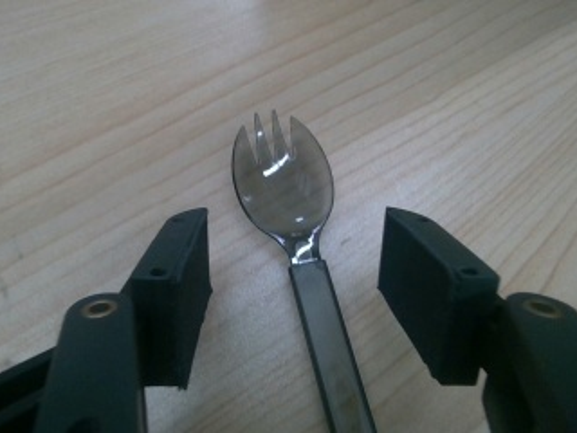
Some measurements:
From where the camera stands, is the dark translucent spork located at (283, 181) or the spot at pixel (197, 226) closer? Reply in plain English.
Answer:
Pretty sure it's the spot at pixel (197, 226).
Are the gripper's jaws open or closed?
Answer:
Open
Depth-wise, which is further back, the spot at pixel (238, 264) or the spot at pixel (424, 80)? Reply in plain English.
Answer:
The spot at pixel (424, 80) sits farther back.
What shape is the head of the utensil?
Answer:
An oval bowl with pointed tines
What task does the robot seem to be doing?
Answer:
The gripper seems to be lining up to pick up a utensil.
